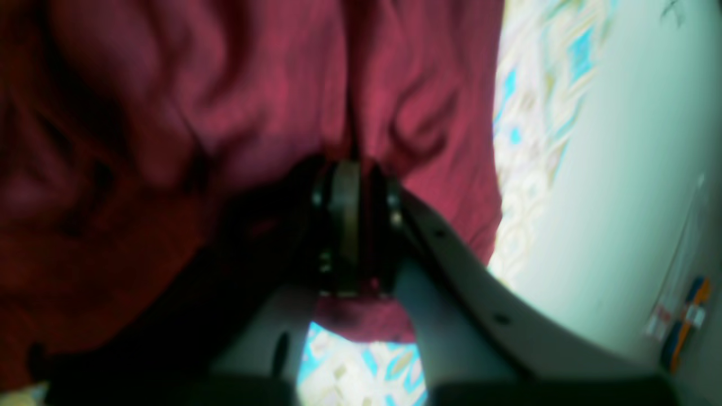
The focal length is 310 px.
### Order the point at <645, 83> and the point at <691, 299> by distance to the camera: which is closest?
(1) the point at <645, 83> (2) the point at <691, 299>
(1) the point at <645, 83>

### how about the point at <576, 66>, is it farther than 4 inches from the camera
(1) No (2) Yes
(2) Yes

### From the viewpoint of this shot, is the point at <349, 41> under 2.7 inches away?
(1) Yes (2) No
(2) No

### In this picture, how far from the camera is the point at <659, 138>?
(1) 13 inches (2) 6 inches (3) 26 inches (4) 3 inches
(1) 13 inches

### I need to know if the point at <130, 256> is closer than 2 inches to the camera.
(1) Yes (2) No
(2) No

### What's the distance to the point at <67, 107> from the camera position?
(1) 3 inches (2) 6 inches
(1) 3 inches

### How far apart are the point at <130, 256> and the point at <349, 41> in real space, point to point?
(1) 4 inches (2) 8 inches
(1) 4 inches

